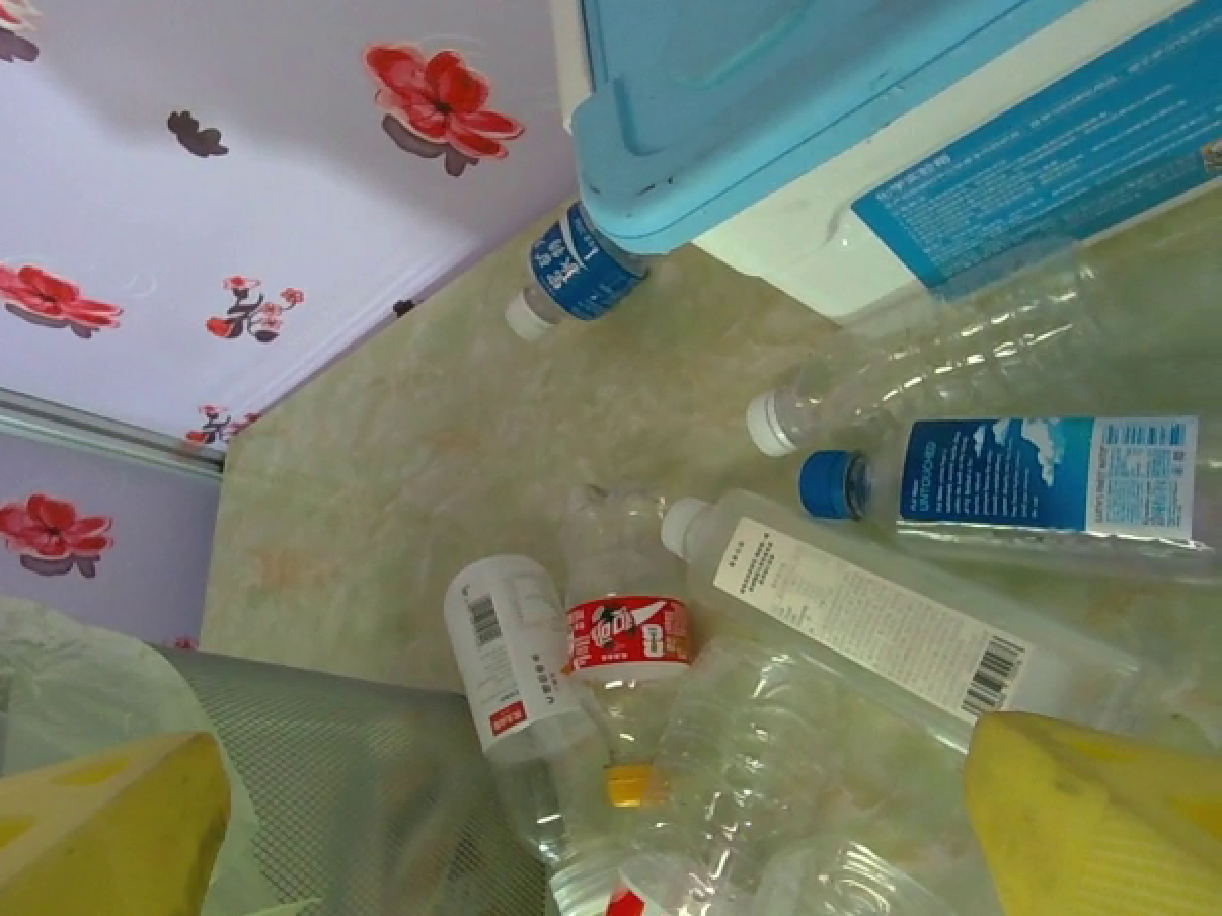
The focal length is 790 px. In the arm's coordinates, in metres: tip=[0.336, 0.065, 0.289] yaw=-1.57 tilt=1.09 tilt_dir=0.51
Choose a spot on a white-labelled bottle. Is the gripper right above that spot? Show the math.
White-labelled bottle: pixel (931, 643)
Going straight down, the gripper lands at: (1129, 797)
Error right in the image ≈ -0.036 m
Error up in the image ≈ 0.051 m
Image right, in the arm's axes = (cos(yaw), sin(yaw)) = (cos(-1.57), sin(-1.57)) = (0.001, -1.000)
Image up, in the arm's axes = (-sin(yaw), cos(yaw)) = (1.000, 0.001)
Move = error right · image right + error up · image up = -0.036 · (0.001, -1.000) + 0.051 · (1.000, 0.001) = (0.051, 0.036) m
New position = tip + move = (0.336, 0.065) + (0.051, 0.036) = (0.387, 0.101) m
Length of the move = √(0.051² + 0.036²) = 0.062 m
Lined up (within 0.02 m)? 0.062 ≥ 0.02, so no
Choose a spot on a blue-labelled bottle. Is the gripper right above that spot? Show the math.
Blue-labelled bottle: pixel (584, 272)
Going straight down, the gripper lands at: (1129, 797)
Error right in the image ≈ -0.194 m
Error up in the image ≈ 0.300 m
Image right, in the arm's axes = (cos(yaw), sin(yaw)) = (cos(-1.57), sin(-1.57)) = (0.001, -1.000)
Image up, in the arm's axes = (-sin(yaw), cos(yaw)) = (1.000, 0.001)
Move = error right · image right + error up · image up = -0.194 · (0.001, -1.000) + 0.300 · (1.000, 0.001) = (0.300, 0.194) m
New position = tip + move = (0.336, 0.065) + (0.300, 0.194) = (0.636, 0.259) m
Length of the move = √(0.300² + 0.194²) = 0.357 m
Lined up (within 0.02 m)? 0.357 ≥ 0.02, so no
